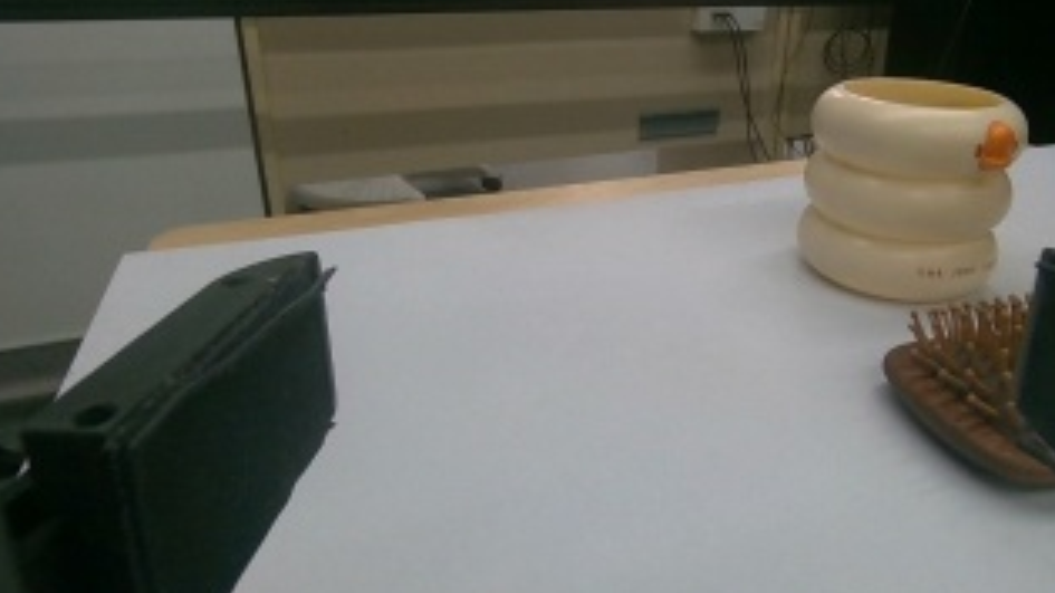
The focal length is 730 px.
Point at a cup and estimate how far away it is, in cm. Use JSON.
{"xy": [909, 185], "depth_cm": 34.5}
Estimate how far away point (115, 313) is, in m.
0.342
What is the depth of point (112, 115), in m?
1.246
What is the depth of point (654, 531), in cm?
22.5
